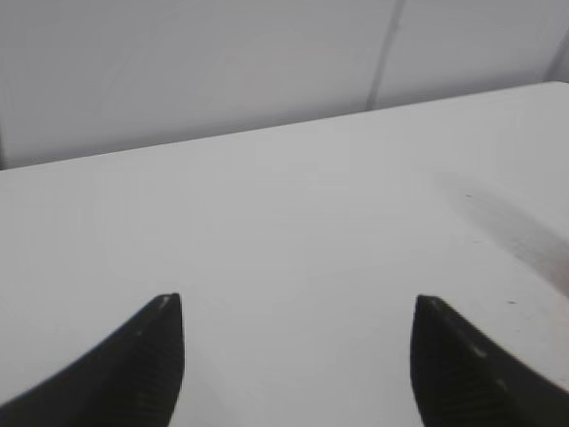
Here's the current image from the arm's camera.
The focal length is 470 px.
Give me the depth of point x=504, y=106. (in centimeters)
59.8 centimeters or so.

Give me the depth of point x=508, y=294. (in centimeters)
32.7 centimeters or so.

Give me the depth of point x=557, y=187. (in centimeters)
45.2 centimeters or so.

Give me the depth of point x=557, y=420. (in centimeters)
6.9 centimeters or so.

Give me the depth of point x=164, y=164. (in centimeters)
40.9 centimeters or so.

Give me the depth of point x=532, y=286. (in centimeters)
33.7 centimeters or so.

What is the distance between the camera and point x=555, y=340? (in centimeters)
It's roughly 29.9 centimeters from the lens.

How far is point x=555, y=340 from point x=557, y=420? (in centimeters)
I'd say 26.9 centimeters.

